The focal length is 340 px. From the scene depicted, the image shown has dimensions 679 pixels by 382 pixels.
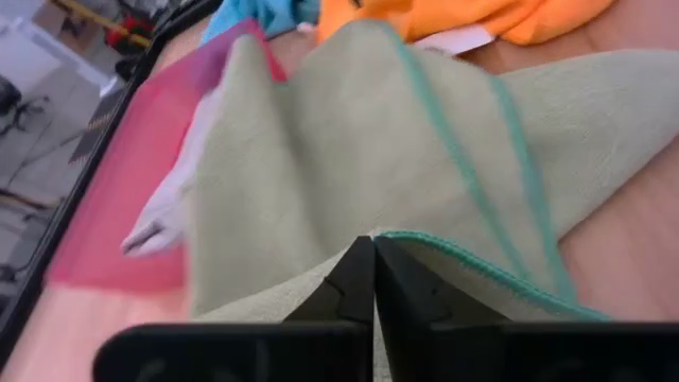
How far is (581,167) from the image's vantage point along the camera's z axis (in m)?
0.172

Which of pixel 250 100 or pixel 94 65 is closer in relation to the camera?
pixel 250 100

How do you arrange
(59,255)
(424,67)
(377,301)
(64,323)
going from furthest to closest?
(64,323) > (59,255) > (424,67) > (377,301)

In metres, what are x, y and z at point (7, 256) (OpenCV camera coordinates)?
(-2.618, 0.487, 2.663)

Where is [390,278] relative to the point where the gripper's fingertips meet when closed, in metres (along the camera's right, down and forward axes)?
(0.001, 0.000, -0.030)

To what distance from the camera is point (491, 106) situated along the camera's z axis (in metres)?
0.184

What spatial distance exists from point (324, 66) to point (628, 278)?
0.724 ft

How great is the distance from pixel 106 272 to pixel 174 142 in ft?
0.618

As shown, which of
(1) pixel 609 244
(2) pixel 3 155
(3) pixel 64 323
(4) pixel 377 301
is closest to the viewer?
(4) pixel 377 301

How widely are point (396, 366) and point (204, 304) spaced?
0.439 ft

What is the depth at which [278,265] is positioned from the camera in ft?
0.607

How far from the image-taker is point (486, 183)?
176 millimetres

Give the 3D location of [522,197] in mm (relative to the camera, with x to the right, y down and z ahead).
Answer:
(91, 2, 172)

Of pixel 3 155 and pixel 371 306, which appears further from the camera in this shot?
pixel 3 155

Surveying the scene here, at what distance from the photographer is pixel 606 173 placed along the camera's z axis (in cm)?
16.8

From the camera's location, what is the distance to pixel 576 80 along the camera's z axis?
0.174m

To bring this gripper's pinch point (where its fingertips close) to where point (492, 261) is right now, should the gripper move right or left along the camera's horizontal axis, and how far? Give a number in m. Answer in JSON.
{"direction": "right", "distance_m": 0.063}

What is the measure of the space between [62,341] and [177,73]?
0.319 m

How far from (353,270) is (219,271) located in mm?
130

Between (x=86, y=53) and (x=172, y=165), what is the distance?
494.6 centimetres

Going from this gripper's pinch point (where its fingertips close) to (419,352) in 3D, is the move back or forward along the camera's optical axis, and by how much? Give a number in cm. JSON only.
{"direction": "back", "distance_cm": 4.7}

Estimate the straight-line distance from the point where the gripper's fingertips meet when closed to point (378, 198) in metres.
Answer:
0.083

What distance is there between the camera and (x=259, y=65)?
0.828 feet

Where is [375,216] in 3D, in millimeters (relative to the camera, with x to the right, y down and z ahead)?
(18, 13, 188)

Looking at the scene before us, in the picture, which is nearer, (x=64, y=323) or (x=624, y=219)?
(x=624, y=219)

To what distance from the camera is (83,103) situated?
406.4 cm

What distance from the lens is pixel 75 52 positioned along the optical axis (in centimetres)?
403.1
